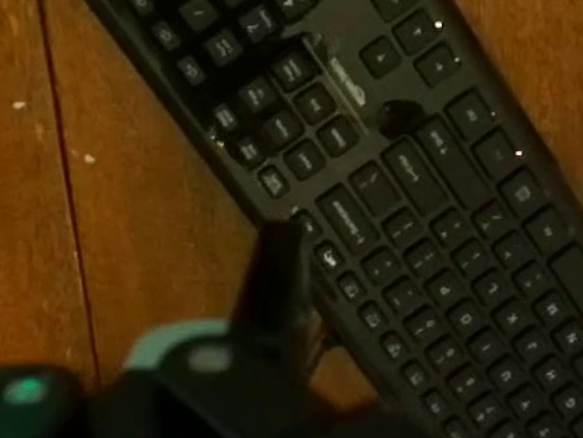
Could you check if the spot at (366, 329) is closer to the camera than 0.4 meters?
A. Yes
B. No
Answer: B
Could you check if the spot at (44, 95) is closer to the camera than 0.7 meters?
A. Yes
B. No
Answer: A
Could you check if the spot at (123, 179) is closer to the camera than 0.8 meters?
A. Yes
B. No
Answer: A
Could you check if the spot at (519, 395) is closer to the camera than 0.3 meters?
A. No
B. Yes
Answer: A
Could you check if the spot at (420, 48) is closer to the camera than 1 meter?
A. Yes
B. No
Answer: A
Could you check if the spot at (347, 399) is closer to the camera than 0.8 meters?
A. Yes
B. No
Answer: A
